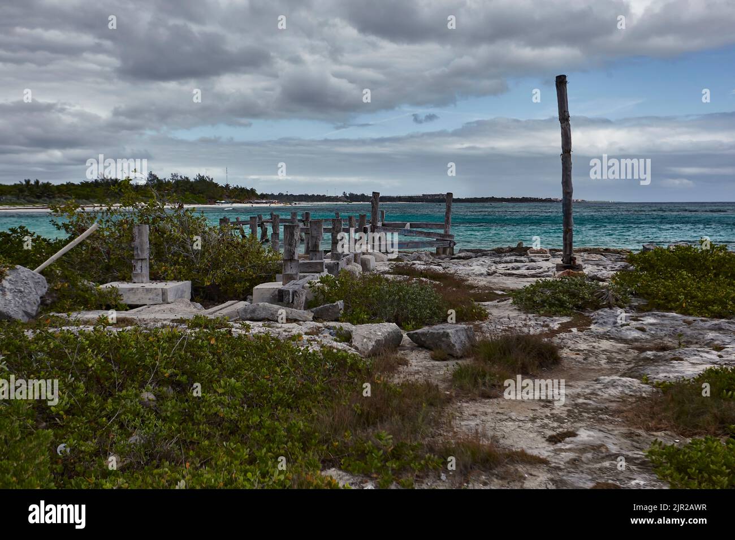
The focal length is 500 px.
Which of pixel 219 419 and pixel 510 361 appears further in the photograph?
pixel 510 361

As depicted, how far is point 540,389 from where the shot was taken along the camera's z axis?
264 inches

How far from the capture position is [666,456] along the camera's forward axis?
14.6 feet

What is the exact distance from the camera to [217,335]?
7.48m

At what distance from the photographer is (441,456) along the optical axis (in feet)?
15.4

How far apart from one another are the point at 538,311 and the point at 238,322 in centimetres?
665

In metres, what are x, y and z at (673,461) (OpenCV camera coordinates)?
(2.68, 1.67, 4.36)

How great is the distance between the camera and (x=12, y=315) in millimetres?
9039

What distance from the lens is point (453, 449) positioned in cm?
468

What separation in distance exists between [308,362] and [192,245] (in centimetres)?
777

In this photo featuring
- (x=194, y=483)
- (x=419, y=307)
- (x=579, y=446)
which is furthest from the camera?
(x=419, y=307)

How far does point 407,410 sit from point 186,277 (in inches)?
351

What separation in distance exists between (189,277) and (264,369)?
7391 mm

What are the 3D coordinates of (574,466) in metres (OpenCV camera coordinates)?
(1.89, 1.80, 4.54)

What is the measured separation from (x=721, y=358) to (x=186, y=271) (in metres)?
11.4

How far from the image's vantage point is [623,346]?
29.1 ft

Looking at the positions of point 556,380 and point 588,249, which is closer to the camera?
point 556,380

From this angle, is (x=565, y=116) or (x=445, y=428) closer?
(x=445, y=428)

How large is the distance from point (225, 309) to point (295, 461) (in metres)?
6.59

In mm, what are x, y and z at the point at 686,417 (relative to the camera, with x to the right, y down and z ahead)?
(3477, 1602, 5422)

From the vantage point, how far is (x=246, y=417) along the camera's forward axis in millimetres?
5457

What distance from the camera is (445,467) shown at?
14.8 ft

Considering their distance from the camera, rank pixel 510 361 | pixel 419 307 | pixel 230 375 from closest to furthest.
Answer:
pixel 230 375
pixel 510 361
pixel 419 307
